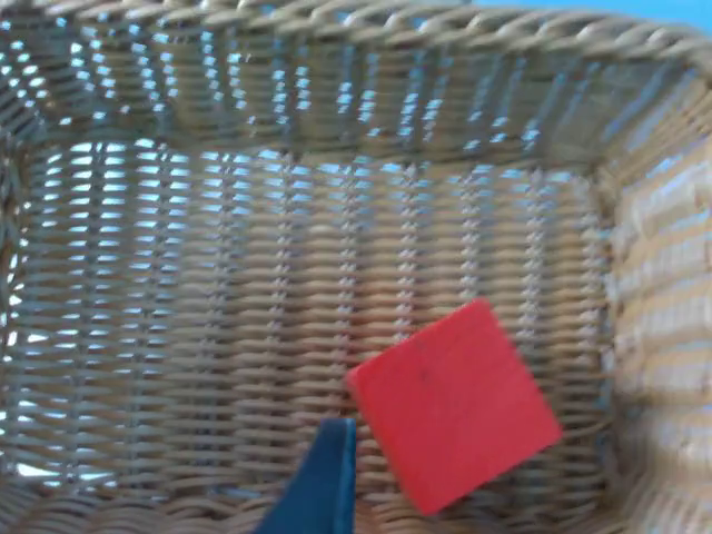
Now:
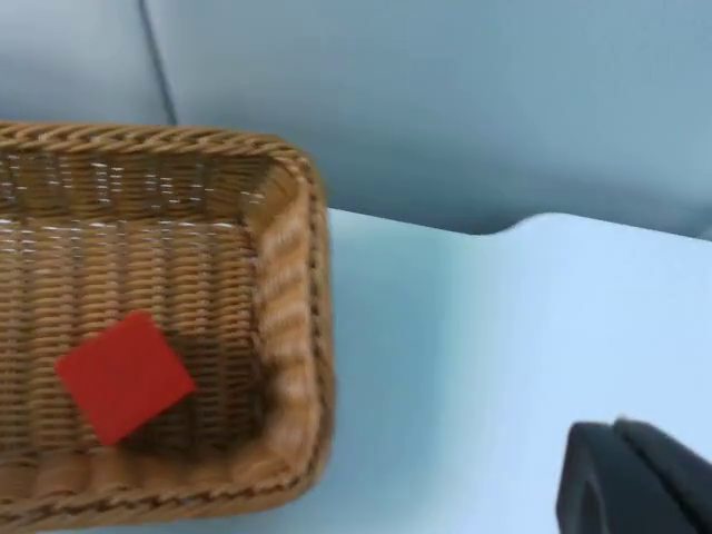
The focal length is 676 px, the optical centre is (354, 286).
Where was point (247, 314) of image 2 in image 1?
[595, 317]
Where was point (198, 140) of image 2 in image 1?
[578, 30]
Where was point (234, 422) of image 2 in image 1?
[574, 479]
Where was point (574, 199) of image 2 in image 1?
out of view
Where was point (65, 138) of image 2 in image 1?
[381, 22]
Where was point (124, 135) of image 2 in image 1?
[467, 18]
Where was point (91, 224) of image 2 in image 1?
[383, 165]
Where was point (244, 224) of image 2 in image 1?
[597, 176]
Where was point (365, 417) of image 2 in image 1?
out of view
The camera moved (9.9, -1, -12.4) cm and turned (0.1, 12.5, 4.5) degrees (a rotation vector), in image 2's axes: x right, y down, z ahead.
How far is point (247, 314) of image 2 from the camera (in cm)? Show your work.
Match in image 1: (595, 317)
Lens distortion: small
Corrected for the turn = (595, 317) rotated by (-0.1, -12.5, -4.5) degrees = (440, 304)
Shift in x = 440 - 247 = 193 px
Pixels from centre = 440 - 354 = 86 px
Depth = (focal length * move right - pixels from centre * move ahead) / shift = (676 * 9.9 - 86 * (-12.4)) / 193 = (6692.4 - (-1066.4)) / 193 = 7758.8 / 193 = 40.2 cm
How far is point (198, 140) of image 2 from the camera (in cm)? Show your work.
Match in image 1: (578, 30)
Lens distortion: small
Corrected for the turn = (578, 30) rotated by (-0.1, -12.5, -4.5) degrees = (404, 32)
Shift in x = 404 - 198 = 206 px
Pixels from centre = 404 - 354 = 50 px
Depth = (focal length * move right - pixels from centre * move ahead) / shift = (676 * 9.9 - 50 * (-12.4)) / 206 = (6692.4 - (-620)) / 206 = 7312.4 / 206 = 35.5 cm
